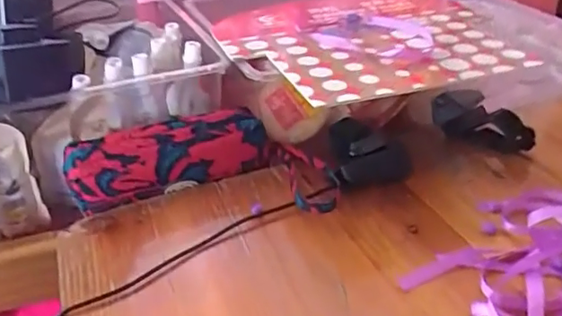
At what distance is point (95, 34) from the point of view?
609 millimetres

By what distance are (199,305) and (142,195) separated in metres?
0.142

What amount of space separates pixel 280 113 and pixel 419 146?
0.152 m

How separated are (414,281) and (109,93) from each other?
1.042 ft

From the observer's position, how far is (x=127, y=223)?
0.485m

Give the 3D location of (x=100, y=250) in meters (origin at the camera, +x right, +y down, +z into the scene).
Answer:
(-0.149, 0.076, 0.454)

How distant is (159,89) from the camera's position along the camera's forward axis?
0.530 meters

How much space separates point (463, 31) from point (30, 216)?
0.476 metres

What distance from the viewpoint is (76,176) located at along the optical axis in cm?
47.0

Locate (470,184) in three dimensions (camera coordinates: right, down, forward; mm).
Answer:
(182, 25, 522)

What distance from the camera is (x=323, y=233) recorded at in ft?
1.477

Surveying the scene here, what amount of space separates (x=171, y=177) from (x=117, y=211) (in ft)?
0.190

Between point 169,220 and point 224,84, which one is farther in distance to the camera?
point 224,84

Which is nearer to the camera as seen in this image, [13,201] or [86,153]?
[86,153]

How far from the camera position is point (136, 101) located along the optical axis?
53.6 centimetres

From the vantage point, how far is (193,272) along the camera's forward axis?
42.9 centimetres

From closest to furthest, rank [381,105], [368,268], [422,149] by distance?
[368,268]
[422,149]
[381,105]

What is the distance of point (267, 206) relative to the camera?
1.568ft

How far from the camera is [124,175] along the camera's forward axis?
47.8 cm

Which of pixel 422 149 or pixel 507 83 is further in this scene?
pixel 507 83

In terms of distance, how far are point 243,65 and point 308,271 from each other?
0.213 m

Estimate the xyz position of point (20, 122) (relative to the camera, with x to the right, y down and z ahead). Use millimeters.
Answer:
(-250, -34, 532)

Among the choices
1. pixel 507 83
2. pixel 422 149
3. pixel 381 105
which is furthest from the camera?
pixel 507 83
